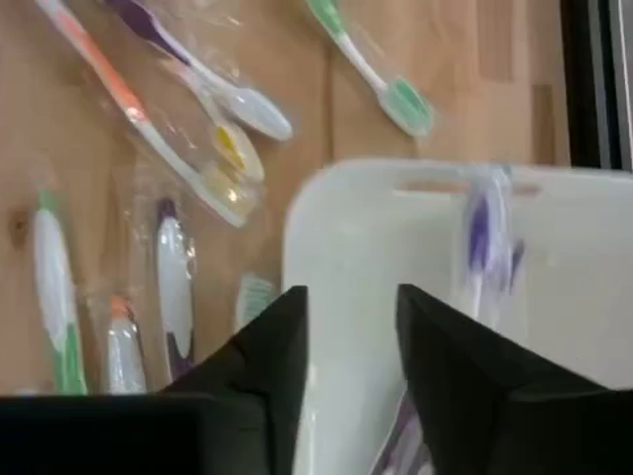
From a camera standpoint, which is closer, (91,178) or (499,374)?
(499,374)

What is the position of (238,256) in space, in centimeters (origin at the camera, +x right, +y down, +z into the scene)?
(-3.5, 0.9, 19.4)

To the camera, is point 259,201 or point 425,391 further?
point 259,201

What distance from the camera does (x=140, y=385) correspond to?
0.179m

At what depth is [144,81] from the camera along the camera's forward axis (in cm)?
19.5

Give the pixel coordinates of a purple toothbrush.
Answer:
(482, 251)

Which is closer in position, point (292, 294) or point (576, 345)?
point (292, 294)

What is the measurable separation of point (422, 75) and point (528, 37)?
70 mm

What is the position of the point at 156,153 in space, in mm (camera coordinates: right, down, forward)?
(-72, -38, 194)

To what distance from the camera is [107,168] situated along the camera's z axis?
0.191 metres

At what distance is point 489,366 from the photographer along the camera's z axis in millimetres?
65

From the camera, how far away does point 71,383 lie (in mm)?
175

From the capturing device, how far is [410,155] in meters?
0.217

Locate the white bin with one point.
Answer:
(586, 330)

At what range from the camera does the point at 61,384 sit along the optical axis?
17.4cm

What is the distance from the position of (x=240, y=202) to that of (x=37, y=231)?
0.086 meters

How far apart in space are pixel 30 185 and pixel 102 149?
0.110ft

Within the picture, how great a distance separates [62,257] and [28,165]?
0.148ft

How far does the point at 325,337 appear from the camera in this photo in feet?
0.632
